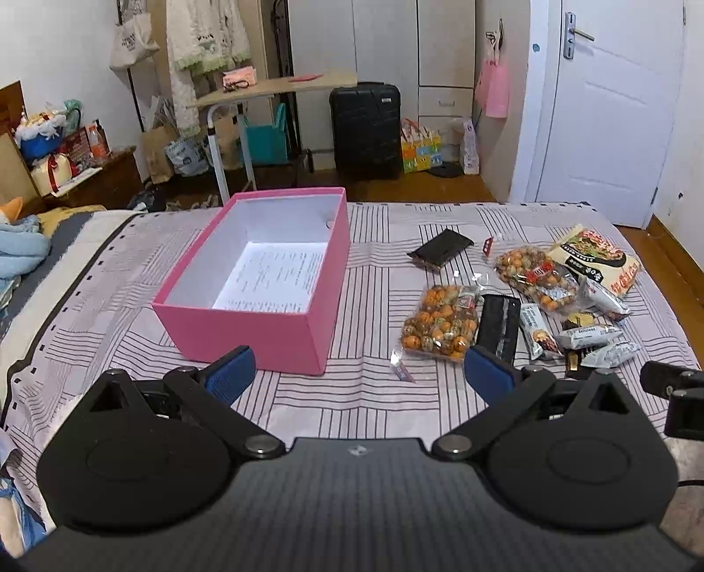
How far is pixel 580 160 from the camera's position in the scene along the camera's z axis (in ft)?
4.036

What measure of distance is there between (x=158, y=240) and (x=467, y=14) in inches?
74.35

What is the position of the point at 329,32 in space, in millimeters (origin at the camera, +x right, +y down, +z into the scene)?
(-141, -1280, 1419)

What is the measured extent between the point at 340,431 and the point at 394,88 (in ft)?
5.317

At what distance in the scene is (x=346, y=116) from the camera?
1.541 metres

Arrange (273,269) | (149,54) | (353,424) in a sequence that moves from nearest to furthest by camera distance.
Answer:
1. (353,424)
2. (273,269)
3. (149,54)

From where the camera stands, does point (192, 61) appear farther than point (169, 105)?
No

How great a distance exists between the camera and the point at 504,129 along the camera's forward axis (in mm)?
1375

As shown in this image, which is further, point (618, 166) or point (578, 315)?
point (618, 166)

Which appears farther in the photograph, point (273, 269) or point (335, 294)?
point (273, 269)

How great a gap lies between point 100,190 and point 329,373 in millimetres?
1234

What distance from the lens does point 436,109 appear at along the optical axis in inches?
68.74

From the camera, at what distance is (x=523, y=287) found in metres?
0.459

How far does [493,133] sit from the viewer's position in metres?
1.514

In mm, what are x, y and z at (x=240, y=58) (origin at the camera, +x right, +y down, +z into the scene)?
(-616, -1142, 1419)

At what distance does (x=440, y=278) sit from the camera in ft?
1.654

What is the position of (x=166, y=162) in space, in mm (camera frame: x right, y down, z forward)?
(-1102, -635, 1608)

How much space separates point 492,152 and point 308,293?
151.3 centimetres

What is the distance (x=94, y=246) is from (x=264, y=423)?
723 millimetres

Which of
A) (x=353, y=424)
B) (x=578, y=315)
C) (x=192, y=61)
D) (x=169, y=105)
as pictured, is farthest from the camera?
(x=169, y=105)

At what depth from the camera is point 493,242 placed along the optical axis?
567mm

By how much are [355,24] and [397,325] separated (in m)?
1.695

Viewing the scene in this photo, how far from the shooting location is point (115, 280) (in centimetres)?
55.2
